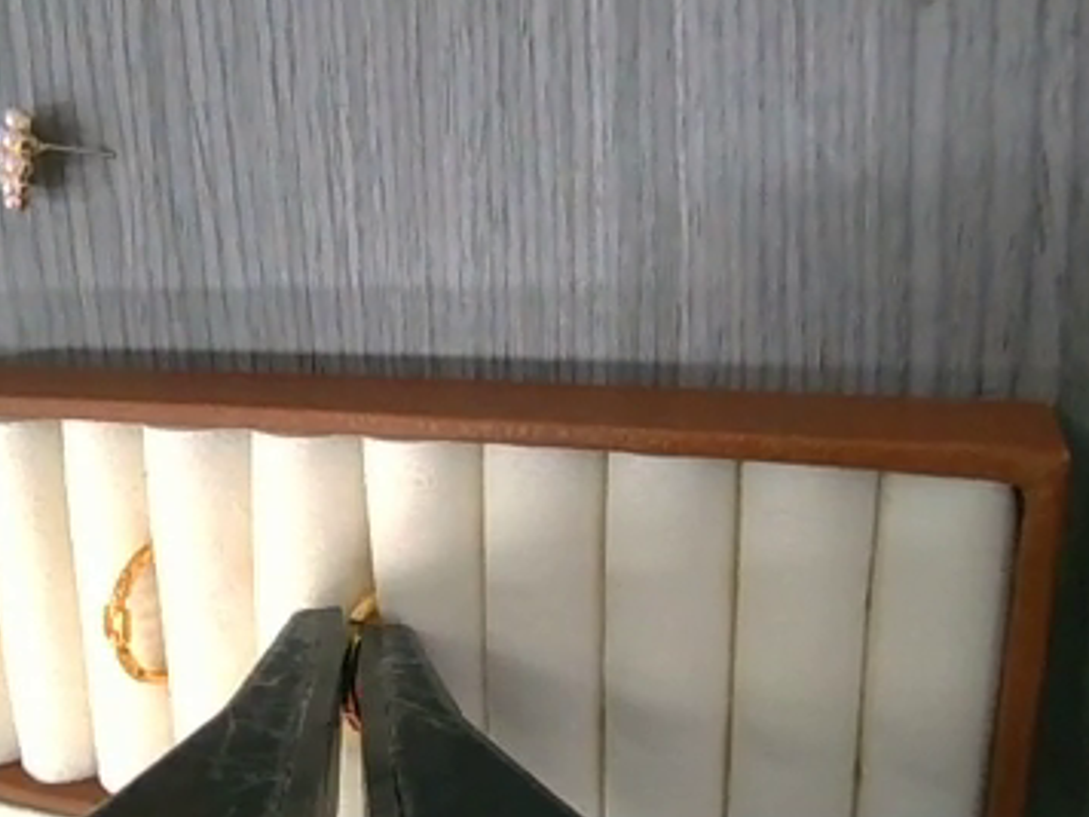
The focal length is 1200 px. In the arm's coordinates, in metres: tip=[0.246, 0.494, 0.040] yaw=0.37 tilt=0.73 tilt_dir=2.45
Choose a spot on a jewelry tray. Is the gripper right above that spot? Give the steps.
Jewelry tray: at (720, 610)
Where the gripper would land: (409, 595)
Error right in the picture ~ 0.044 m
Error up in the picture ~ 0.011 m
Picture right, in the arm's axes = (cos(yaw), sin(yaw)) = (cos(0.37), sin(0.37)) = (0.932, 0.362)
Picture up, in the arm's axes = (-sin(yaw), cos(yaw)) = (-0.362, 0.932)
Move = error right * picture right + error up * picture up = 0.044 * (0.932, 0.362) + 0.011 * (-0.362, 0.932) = (0.037, 0.026) m
Goal = tip + move = (0.246, 0.494) + (0.037, 0.026) = (0.283, 0.520) m
Distance to move = sqrt(0.037**2 + 0.026**2) = 0.045 m
Lined up (within 0.02 m)? 0.045 >= 0.02, so no
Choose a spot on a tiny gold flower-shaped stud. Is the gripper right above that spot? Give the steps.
Tiny gold flower-shaped stud: at (13, 151)
Where the gripper would land: (409, 595)
Error right in the picture ~ -0.056 m
Error up in the picture ~ 0.059 m
Picture right, in the arm's axes = (cos(yaw), sin(yaw)) = (cos(0.37), sin(0.37)) = (0.932, 0.362)
Picture up, in the arm's axes = (-sin(yaw), cos(yaw)) = (-0.362, 0.932)
Move = error right * picture right + error up * picture up = -0.056 * (0.932, 0.362) + 0.059 * (-0.362, 0.932) = (-0.074, 0.035) m
Goal = tip + move = (0.246, 0.494) + (-0.074, 0.035) = (0.172, 0.529) m
Distance to move = sqrt((-0.074)**2 + 0.035**2) = 0.082 m
Lined up (within 0.02 m)? 0.082 >= 0.02, so no
